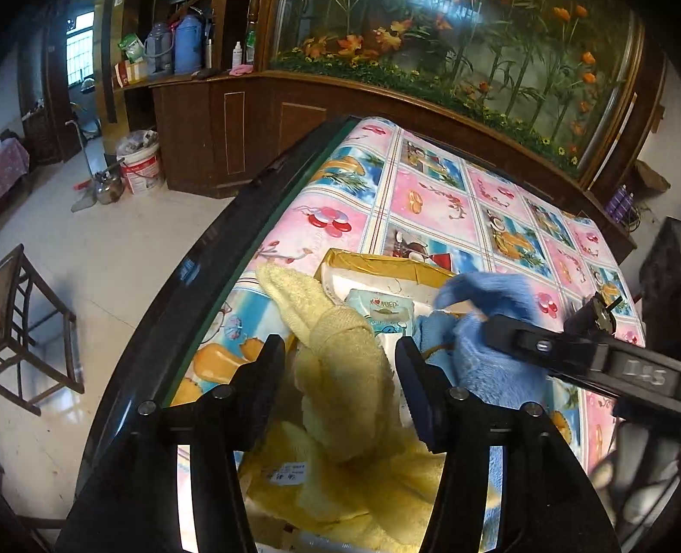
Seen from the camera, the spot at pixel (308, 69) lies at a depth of 938 millimetres.
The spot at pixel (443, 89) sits 919 millimetres from the camera.
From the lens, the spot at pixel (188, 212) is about 1275 millimetres away.
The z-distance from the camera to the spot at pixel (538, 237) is 369 millimetres.
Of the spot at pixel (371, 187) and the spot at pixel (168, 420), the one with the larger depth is the spot at pixel (371, 187).
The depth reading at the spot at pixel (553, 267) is 327 millimetres.
